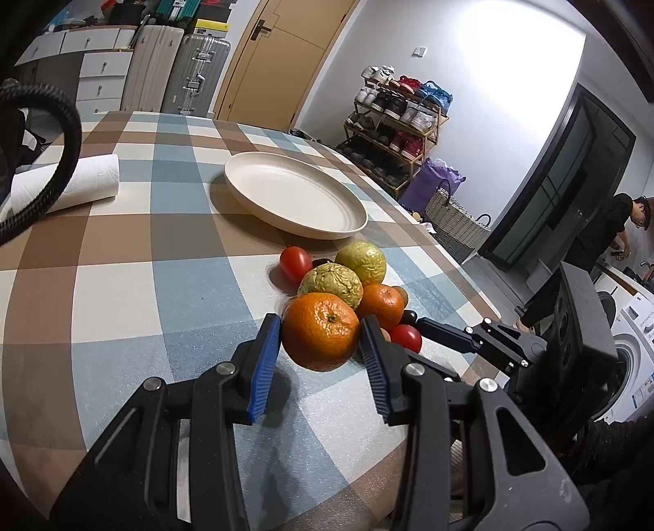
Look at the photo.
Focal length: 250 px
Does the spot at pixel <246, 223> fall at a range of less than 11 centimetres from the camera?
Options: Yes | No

No

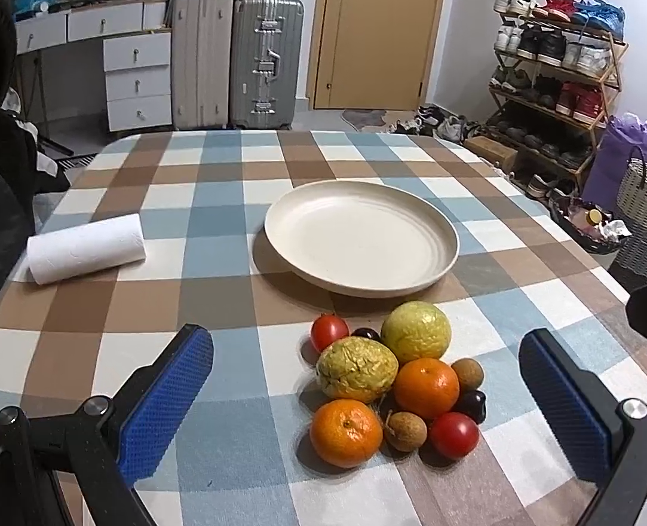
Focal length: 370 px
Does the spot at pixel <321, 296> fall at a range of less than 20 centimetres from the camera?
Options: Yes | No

No

